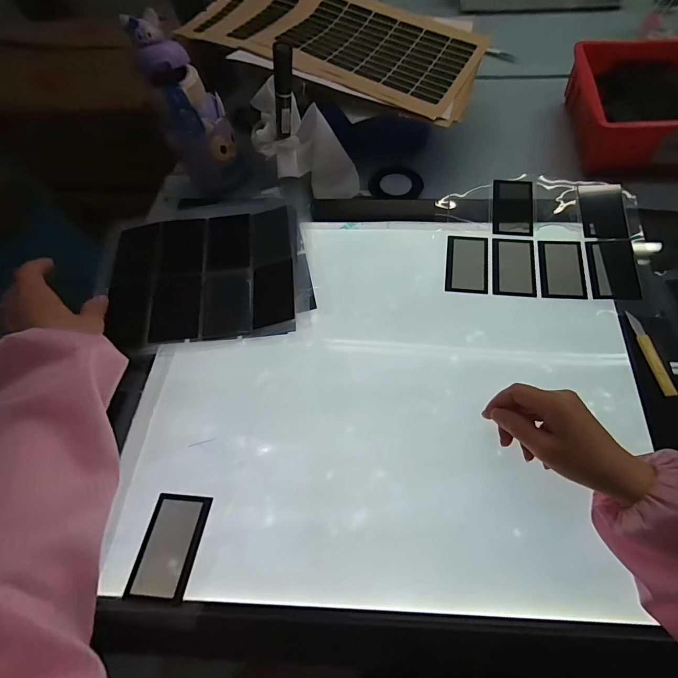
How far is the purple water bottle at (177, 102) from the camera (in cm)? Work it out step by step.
Edges: (147, 8), (225, 195)
Real size ≈ 26.6 cm
Apparent size = sqrt((225 - 147)^2 + (195 - 8)^2) = 203 px
Focal length ≈ 380 px
Distance from the camera = focal length * real size / apparent size = 380 * 26.6 / 203 = 49.8 cm
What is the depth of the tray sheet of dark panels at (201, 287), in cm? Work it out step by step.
Edges: (108, 290), (295, 266)
Real size ≈ 22.9 cm
Apparent size = sqrt((295 - 108)^2 + (290 - 266)^2) = 189 px
Distance from the camera = focal length * real size / apparent size = 380 * 22.9 / 189 = 46.0 cm
